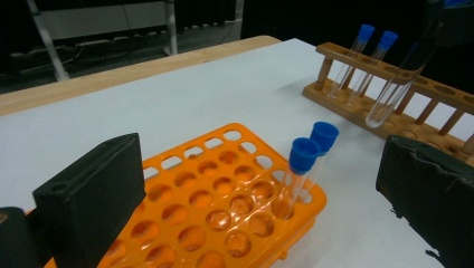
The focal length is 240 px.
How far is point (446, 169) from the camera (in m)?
0.062
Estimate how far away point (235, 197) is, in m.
0.192
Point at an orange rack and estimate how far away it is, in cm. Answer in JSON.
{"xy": [202, 223], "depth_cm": 17.1}
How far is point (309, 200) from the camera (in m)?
0.200
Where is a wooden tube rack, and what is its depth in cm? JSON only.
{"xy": [408, 126], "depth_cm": 34.5}
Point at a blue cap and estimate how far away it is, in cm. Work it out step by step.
Pixel: (305, 153)
Endpoints: (294, 172), (310, 139)
Apparent span = √((310 − 294)² + (172 − 139)²) = 37 px
Real span ≈ 2.2 cm
Depth = focal length × real span / apparent span = 240 × 2.2 / 37 = 14.3 cm
